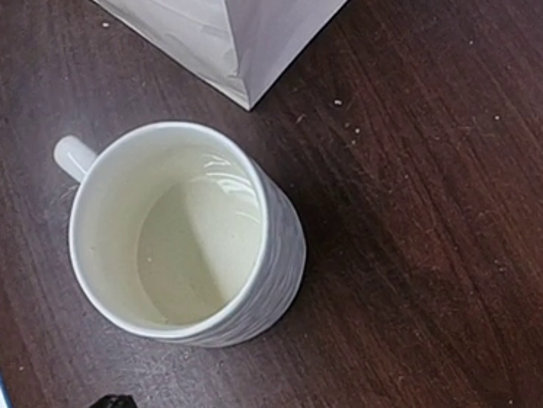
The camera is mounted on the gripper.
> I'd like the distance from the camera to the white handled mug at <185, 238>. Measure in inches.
10.8
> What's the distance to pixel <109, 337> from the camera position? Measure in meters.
0.276
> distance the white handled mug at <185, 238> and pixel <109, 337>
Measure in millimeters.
77
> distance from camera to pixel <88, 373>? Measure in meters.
0.273
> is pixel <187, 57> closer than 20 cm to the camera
no
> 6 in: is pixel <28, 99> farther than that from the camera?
yes
